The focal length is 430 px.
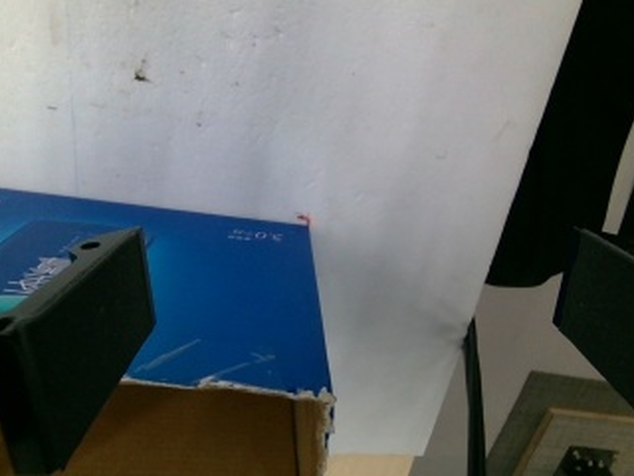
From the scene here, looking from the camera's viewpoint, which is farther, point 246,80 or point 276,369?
point 246,80

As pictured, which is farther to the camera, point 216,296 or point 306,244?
point 306,244

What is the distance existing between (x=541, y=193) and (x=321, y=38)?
214 millimetres

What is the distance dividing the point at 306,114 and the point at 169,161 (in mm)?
93

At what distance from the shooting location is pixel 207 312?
0.599 feet

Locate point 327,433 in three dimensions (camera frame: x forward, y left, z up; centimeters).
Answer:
(15.7, -0.4, -7.2)

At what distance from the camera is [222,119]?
26.8 centimetres

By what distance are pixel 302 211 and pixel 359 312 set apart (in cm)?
9.4

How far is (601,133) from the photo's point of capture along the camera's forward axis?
1.078ft

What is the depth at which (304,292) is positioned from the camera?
0.698ft

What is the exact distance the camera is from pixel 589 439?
127.5cm

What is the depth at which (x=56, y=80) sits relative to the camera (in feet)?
0.826

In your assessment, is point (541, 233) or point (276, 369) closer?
point (276, 369)

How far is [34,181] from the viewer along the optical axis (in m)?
0.273

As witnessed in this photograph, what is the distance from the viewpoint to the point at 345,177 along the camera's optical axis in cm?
28.8

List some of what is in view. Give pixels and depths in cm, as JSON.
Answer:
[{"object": "box", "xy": [195, 298], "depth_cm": 19.1}]

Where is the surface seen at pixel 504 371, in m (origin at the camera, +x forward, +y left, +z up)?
(1.168, -0.509, -0.364)

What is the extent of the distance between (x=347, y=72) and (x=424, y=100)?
53 mm
